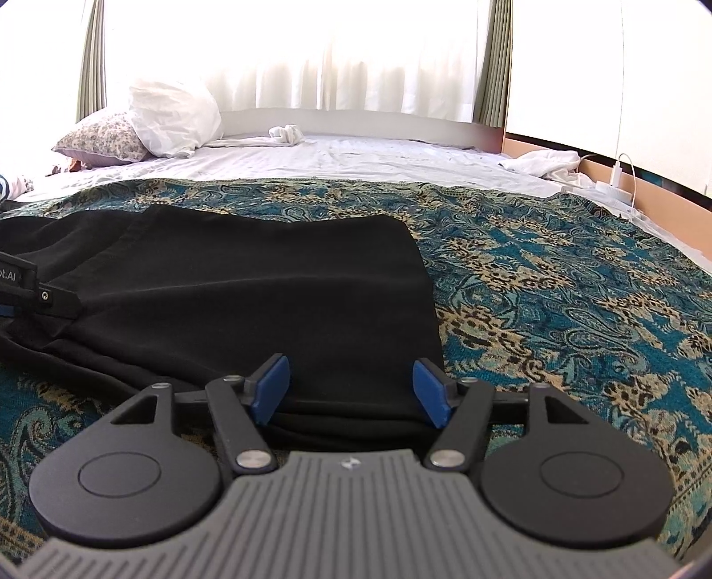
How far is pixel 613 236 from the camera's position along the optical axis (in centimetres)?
40.6

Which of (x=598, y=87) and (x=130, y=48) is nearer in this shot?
(x=598, y=87)

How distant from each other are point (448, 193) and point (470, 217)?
12.5cm

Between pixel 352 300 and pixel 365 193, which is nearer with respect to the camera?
pixel 352 300

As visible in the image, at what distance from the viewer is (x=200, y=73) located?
132.9cm

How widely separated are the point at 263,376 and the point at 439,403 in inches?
2.21

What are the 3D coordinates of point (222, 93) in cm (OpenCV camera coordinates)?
(-66.9, -98.3, 139.1)

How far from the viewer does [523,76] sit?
46.25 inches

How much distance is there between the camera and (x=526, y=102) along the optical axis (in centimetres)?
119.9

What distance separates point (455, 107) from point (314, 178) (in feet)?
4.313

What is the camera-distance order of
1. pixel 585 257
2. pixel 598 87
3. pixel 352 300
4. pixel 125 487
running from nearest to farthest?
pixel 125 487, pixel 352 300, pixel 585 257, pixel 598 87

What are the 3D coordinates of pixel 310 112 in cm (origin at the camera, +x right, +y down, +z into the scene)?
(-21.6, -87.0, 148.4)

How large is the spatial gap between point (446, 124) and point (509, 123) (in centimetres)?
34.1

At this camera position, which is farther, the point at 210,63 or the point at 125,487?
the point at 210,63

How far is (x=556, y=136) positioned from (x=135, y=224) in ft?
4.539

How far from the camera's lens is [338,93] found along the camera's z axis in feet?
4.754

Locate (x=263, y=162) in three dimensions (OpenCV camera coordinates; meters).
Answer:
(-0.230, -0.316, 0.784)

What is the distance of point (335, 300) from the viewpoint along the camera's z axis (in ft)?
0.620

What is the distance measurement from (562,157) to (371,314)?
1101 millimetres

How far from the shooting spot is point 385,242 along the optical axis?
25.5cm

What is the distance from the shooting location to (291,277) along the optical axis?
0.203 m

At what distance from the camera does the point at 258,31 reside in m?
1.267

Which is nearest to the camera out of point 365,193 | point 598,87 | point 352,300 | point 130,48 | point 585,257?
point 352,300
